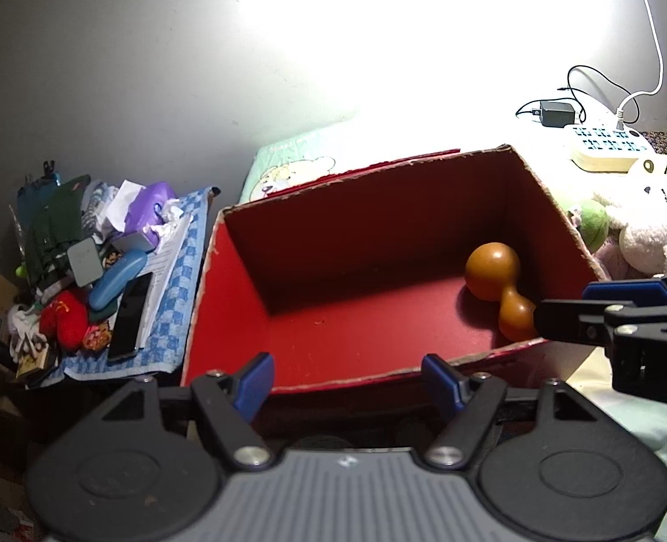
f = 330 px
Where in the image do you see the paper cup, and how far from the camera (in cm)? This photo doesn't show any paper cup.
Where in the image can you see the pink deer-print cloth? I don't see a pink deer-print cloth.
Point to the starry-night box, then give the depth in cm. I can't find the starry-night box in this picture.
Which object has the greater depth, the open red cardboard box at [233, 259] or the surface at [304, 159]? The surface at [304, 159]
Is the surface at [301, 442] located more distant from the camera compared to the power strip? No
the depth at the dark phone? Approximately 48.3 centimeters
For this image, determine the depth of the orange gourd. Approximately 27.9 centimeters
